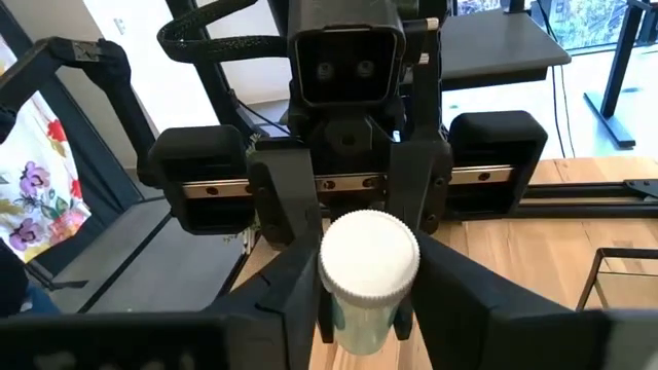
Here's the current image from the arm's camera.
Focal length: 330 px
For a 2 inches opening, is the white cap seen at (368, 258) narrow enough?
Yes.

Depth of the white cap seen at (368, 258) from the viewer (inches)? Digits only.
3

